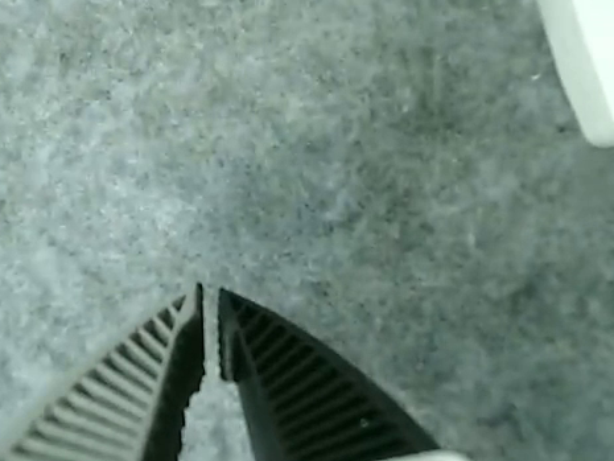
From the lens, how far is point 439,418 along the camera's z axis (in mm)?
123

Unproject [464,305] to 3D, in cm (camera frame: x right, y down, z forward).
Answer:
(3.1, 1.5, 12.1)

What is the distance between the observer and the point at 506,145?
0.119 metres

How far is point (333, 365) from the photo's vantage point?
0.099 metres

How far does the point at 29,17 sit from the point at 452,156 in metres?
0.089

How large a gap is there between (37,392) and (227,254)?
49 millimetres

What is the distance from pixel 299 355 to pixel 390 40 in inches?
2.43

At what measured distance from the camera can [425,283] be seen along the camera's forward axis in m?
0.121

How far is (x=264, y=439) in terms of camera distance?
8.9 cm

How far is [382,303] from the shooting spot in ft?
0.397

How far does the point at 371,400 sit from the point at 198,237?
0.048m

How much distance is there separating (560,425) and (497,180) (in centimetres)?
5.0

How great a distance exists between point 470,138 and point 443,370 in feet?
0.150

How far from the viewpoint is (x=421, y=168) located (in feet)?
0.390

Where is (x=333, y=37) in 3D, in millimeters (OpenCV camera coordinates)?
(5, -37, 116)

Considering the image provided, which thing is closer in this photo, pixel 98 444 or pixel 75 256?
pixel 98 444

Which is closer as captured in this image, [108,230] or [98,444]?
[98,444]

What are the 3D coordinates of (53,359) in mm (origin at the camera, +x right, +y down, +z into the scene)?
(-52, 27, 123)

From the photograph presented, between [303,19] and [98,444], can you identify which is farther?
[303,19]

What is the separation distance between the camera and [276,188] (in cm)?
11.9

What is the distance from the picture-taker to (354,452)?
0.083 meters
